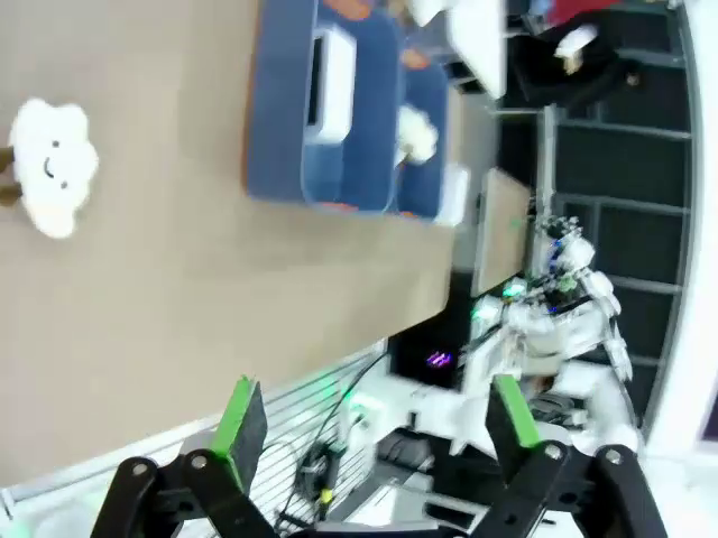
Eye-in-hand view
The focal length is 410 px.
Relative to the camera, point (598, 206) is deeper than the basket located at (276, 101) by 2825 mm.
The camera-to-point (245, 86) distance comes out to 419 mm.
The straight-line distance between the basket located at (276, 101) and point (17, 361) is 352 mm.
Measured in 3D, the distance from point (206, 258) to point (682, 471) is 4108 mm.
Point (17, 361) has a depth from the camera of 239 mm.
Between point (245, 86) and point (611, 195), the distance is 3667 mm.
